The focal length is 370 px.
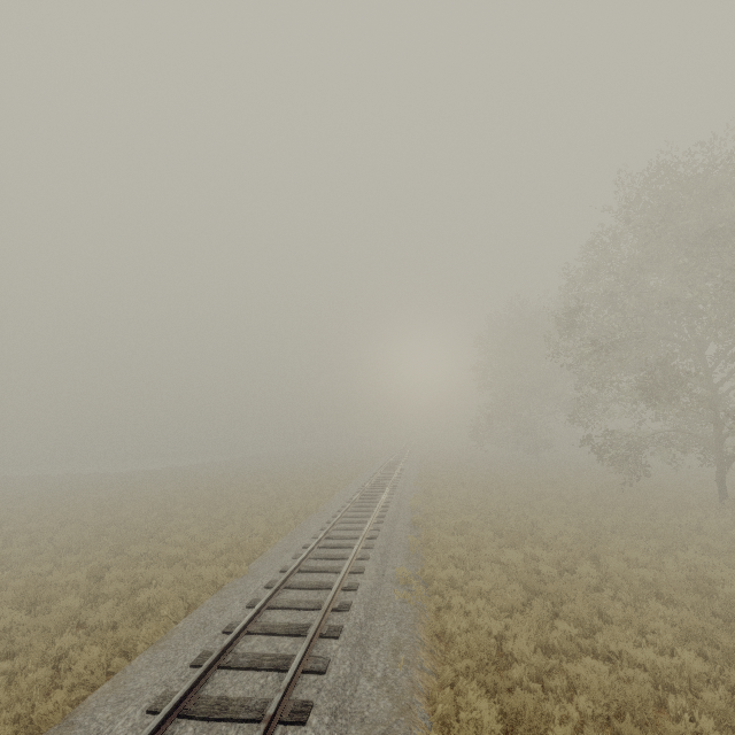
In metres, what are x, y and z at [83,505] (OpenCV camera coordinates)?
(-17.73, 8.63, 22.92)

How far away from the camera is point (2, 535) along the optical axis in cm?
1752

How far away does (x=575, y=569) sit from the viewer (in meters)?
11.8

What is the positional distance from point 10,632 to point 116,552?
548 cm

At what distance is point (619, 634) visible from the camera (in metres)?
7.59

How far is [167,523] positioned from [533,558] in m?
17.3

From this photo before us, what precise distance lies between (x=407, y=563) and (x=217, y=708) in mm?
7168

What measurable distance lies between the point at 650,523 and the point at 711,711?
11.8m

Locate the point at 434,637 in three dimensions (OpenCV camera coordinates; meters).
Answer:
(1.45, 5.82, 7.91)

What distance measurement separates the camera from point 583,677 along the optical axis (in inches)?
246

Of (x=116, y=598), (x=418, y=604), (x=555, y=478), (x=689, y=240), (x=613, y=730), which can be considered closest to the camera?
(x=613, y=730)

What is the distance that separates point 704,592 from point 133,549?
59.6 feet

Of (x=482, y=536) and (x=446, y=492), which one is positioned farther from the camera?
(x=446, y=492)

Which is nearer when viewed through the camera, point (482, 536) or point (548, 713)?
point (548, 713)

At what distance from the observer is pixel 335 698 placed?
5.79 meters

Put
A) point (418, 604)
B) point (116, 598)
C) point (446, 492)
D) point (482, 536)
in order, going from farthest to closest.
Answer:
point (446, 492) → point (482, 536) → point (116, 598) → point (418, 604)

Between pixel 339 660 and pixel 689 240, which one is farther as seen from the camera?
pixel 689 240

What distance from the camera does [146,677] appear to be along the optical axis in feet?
21.8

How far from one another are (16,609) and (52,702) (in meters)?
6.37

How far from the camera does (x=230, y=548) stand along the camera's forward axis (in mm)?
14367
